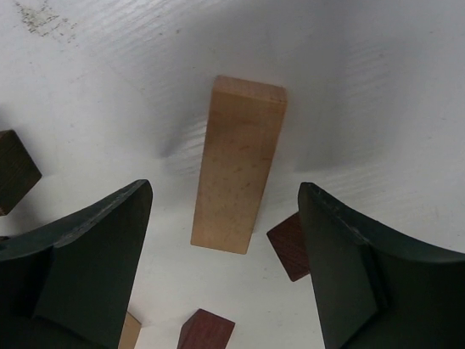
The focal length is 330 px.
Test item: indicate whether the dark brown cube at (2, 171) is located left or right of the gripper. Left
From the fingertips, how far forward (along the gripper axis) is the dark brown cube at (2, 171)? 0.6 centimeters
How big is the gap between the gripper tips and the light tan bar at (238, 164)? 1.4 centimeters
